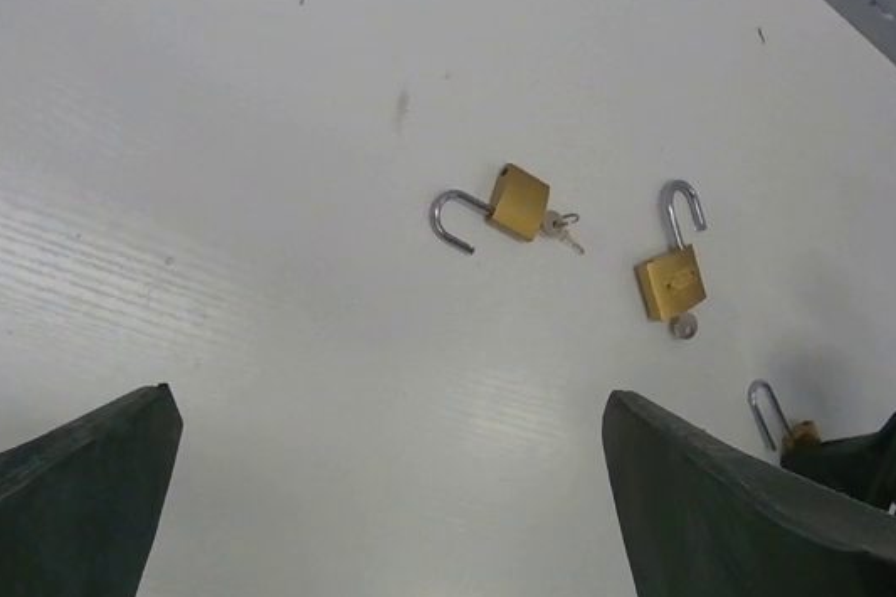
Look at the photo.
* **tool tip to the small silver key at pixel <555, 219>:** 31.4 centimeters
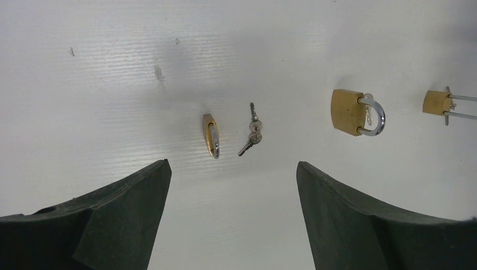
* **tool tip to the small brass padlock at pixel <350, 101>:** 17.4 centimeters
